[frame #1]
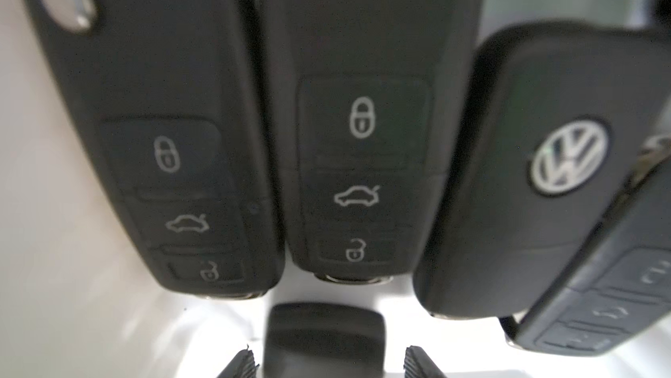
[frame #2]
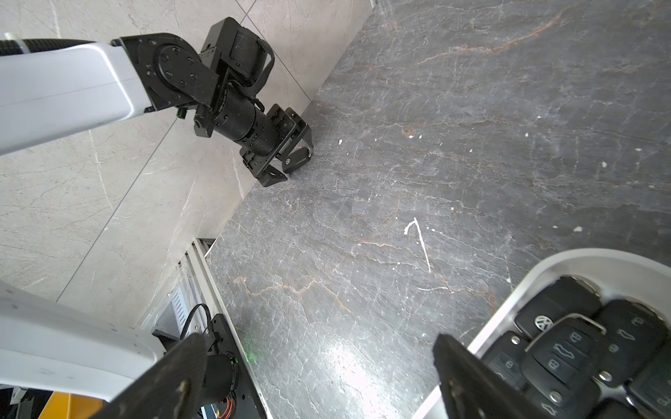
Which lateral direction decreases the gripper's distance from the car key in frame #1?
right
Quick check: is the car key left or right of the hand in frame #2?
right
